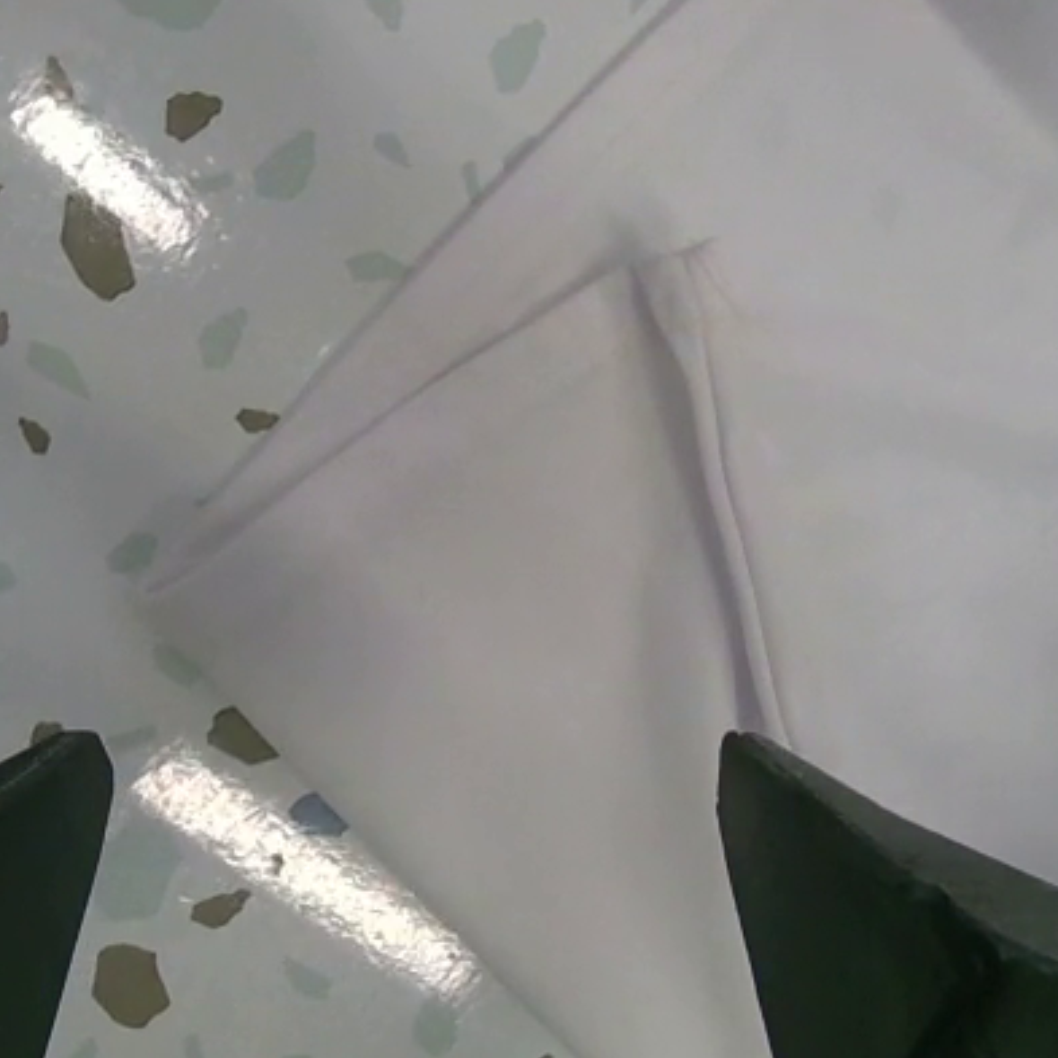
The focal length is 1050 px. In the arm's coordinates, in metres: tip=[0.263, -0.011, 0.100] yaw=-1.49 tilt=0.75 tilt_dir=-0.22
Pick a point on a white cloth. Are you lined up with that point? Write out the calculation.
White cloth: at (913, 480)
Going straight down, the gripper lands at: (317, 637)
Error right in the picture ≈ 0.156 m
Error up in the picture ≈ 0.034 m
Picture right, in the arm's axes = (cos(yaw), sin(yaw)) = (cos(-1.49), sin(-1.49)) = (0.081, -0.997)
Picture up, in the arm's axes = (-sin(yaw), cos(yaw)) = (0.997, 0.081)
Move = error right × picture right + error up × picture up = 0.156 × (0.081, -0.997) + 0.034 × (0.997, 0.081) = (0.047, -0.153) m
Target = tip + move = (0.263, -0.011) + (0.047, -0.153) = (0.310, -0.164) m
Length of the move = √(0.047² + (-0.153)²) = 0.160 m
Lined up (within 0.02 m)? 0.160 ≥ 0.02, so no
